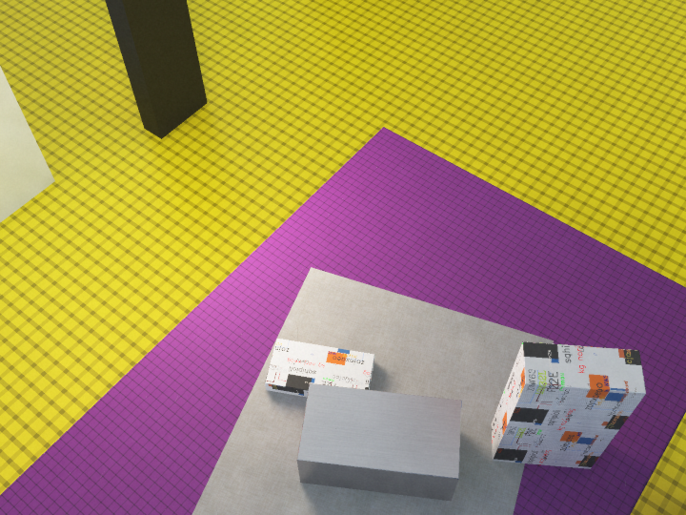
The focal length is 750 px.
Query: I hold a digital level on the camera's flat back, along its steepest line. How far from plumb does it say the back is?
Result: ~54 degrees
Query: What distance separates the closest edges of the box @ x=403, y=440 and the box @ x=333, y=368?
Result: ~0.014 m
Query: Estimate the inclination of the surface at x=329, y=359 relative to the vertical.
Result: ~90 degrees
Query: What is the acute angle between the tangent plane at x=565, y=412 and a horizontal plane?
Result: ~90 degrees
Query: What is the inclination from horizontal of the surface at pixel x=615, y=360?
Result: ~0 degrees
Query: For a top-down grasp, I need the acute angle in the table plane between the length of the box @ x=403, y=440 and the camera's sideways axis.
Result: ~7 degrees
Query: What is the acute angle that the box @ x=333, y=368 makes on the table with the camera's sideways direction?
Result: ~11 degrees
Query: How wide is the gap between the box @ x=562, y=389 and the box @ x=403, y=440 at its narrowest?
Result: ~0.055 m
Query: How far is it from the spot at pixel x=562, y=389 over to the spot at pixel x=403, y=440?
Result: ~0.235 m
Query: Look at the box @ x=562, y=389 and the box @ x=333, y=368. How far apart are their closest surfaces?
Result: ~0.189 m
